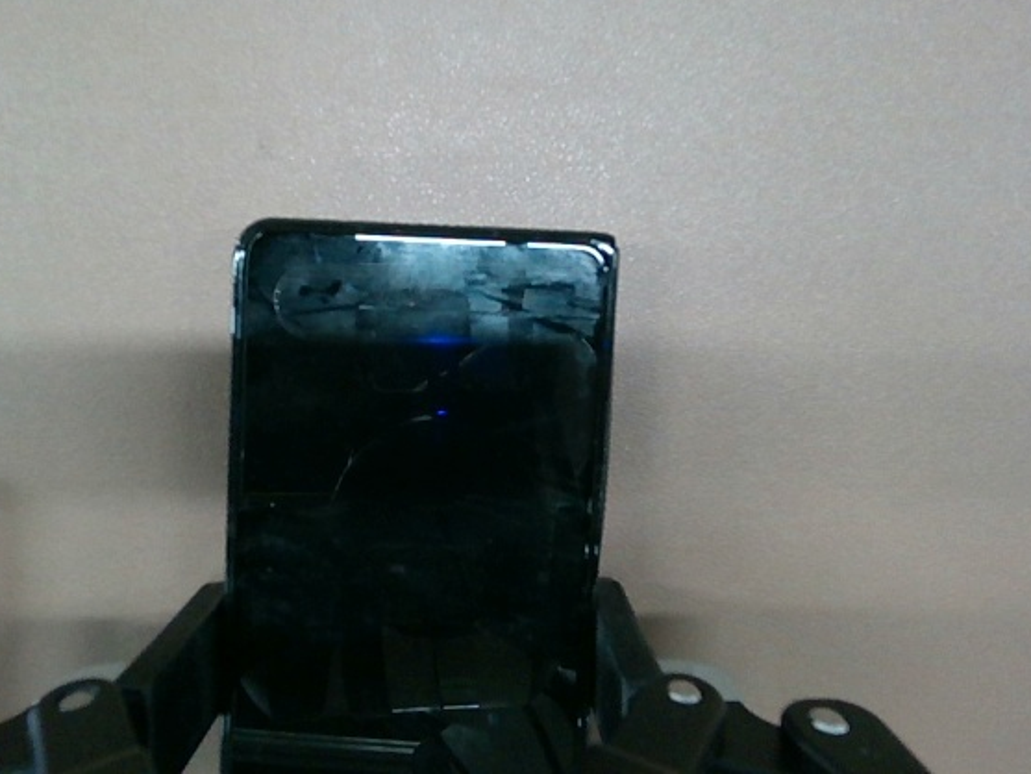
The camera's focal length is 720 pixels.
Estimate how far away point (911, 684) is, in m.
0.15
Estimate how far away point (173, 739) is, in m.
0.12
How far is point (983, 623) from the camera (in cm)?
15.0
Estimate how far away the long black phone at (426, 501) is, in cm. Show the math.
Actual size ≈ 6.8 cm
Opposite edges: (230, 495), (602, 507)
Size in the image = √((602 - 230)² + (507 - 495)²) = 372 px
Distance from the camera = focal length · actual size / size in the image = 720 · 6.8 / 372 = 13.2 cm
